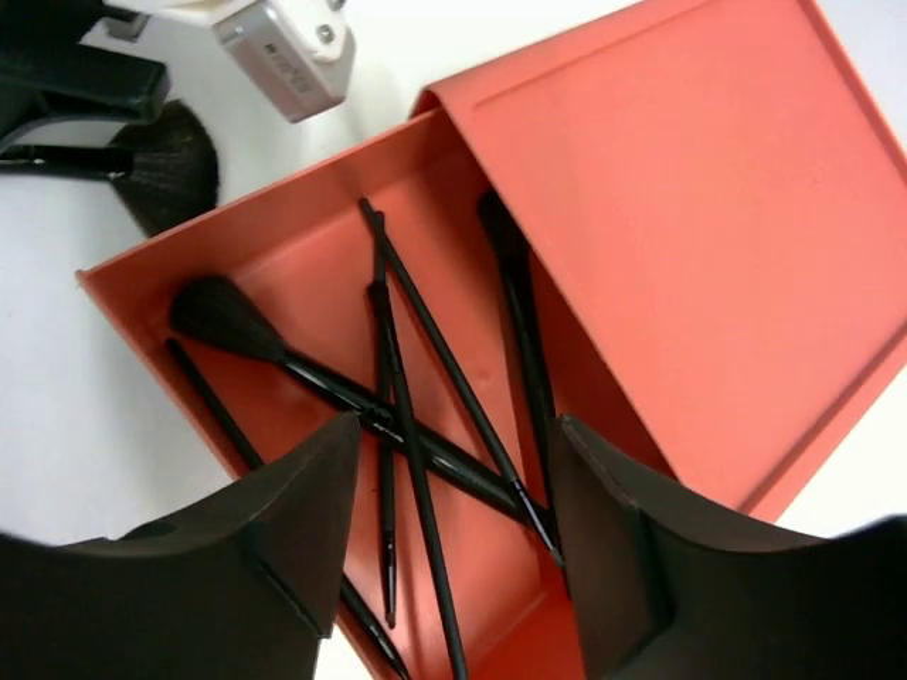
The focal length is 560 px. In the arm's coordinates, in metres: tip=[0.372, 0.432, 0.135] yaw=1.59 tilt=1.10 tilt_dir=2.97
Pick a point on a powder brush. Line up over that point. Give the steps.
Powder brush: pixel (228, 319)
Spot straight below the gripper: (392, 439)
Offset right in the image ≈ -0.059 m
Offset up in the image ≈ 0.039 m
Image right, in the arm's axes = (cos(yaw), sin(yaw)) = (cos(1.59), sin(1.59)) = (-0.019, 1.000)
Image up, in the arm's axes = (-sin(yaw), cos(yaw)) = (-1.000, -0.019)
Move = offset right × image right + offset up × image up = -0.059 × (-0.019, 1.000) + 0.039 × (-1.000, -0.019) = (-0.038, -0.060) m
New position = tip + move = (0.372, 0.432) + (-0.038, -0.060) = (0.334, 0.372) m
Length of the move = √((-0.038)² + (-0.060)²) = 0.071 m
Lined up to begin with (within 0.02 m)? 0.071 ≥ 0.02, so no
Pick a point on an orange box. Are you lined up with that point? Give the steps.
Orange box: pixel (680, 213)
Spot straight below the gripper: (392, 439)
Offset right in the image ≈ 0.090 m
Offset up in the image ≈ 0.079 m
Image right, in the arm's axes = (cos(yaw), sin(yaw)) = (cos(1.59), sin(1.59)) = (-0.019, 1.000)
Image up, in the arm's axes = (-sin(yaw), cos(yaw)) = (-1.000, -0.019)
Move = offset right × image right + offset up × image up = 0.090 × (-0.019, 1.000) + 0.079 × (-1.000, -0.019) = (-0.081, 0.088) m
New position = tip + move = (0.372, 0.432) + (-0.081, 0.088) = (0.291, 0.520) m
Length of the move = √((-0.081)² + 0.088²) = 0.120 m
Lined up (within 0.02 m)? 0.120 ≥ 0.02, so no
